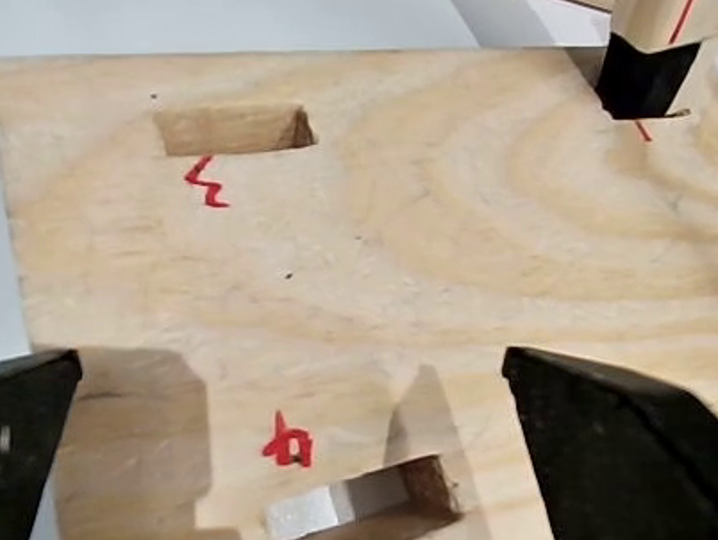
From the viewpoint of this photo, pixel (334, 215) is thirteen centimetres away.
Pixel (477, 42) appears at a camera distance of twenty-four centimetres.
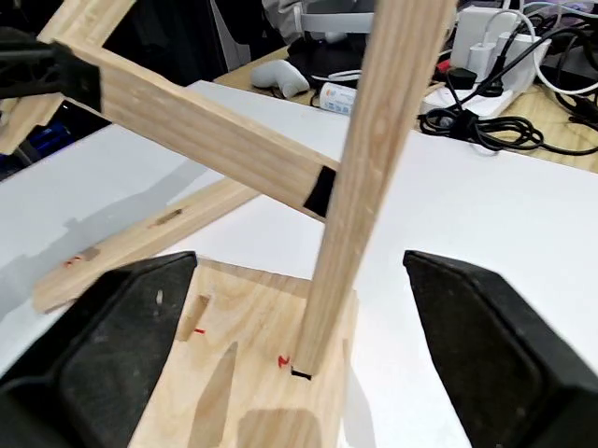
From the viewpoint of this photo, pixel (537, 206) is twenty-eight centimetres away.
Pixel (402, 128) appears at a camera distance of nine centimetres.
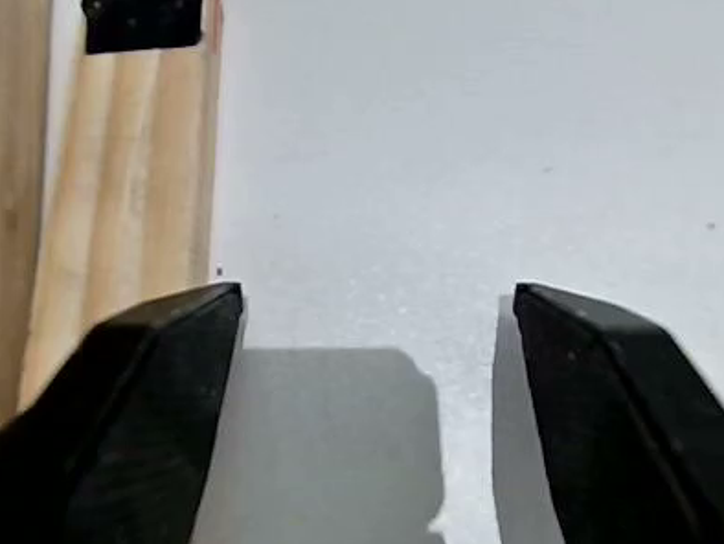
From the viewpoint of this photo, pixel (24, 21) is twelve centimetres away.
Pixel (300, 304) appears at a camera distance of eleven centimetres.
